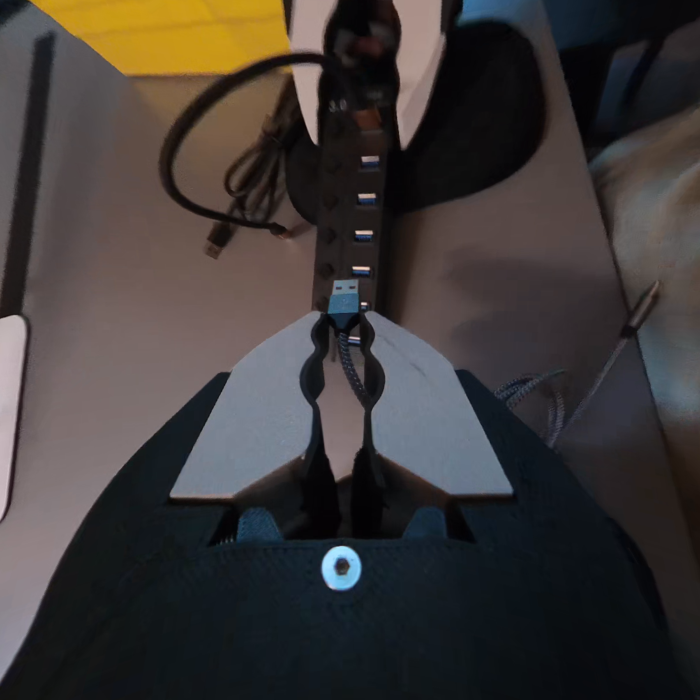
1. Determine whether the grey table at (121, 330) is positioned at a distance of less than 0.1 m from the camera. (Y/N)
N
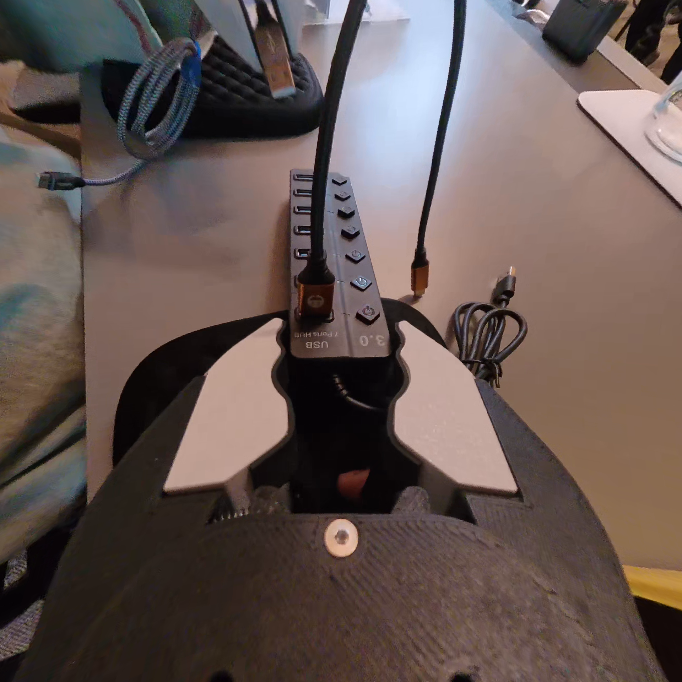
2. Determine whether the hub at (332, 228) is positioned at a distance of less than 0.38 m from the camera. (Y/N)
Y
